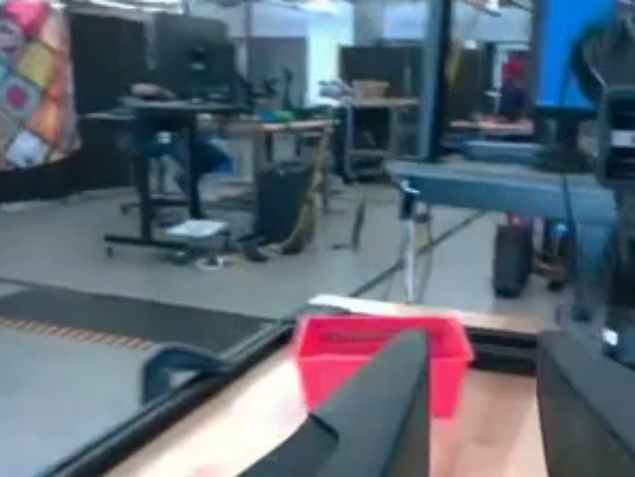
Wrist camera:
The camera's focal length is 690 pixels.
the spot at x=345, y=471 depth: 0.06 meters
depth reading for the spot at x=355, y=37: 5.55 meters
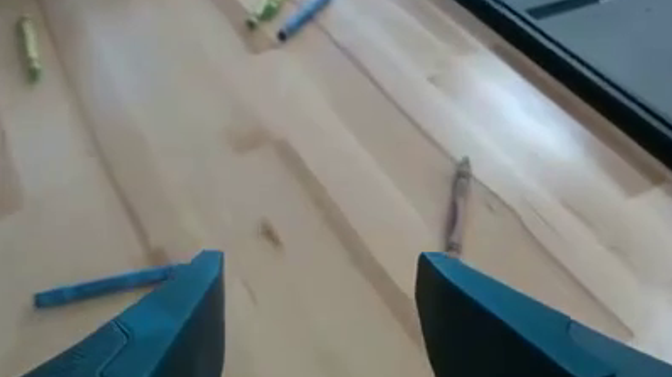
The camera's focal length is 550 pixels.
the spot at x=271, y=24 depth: 0.48 meters
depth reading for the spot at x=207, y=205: 0.34 meters
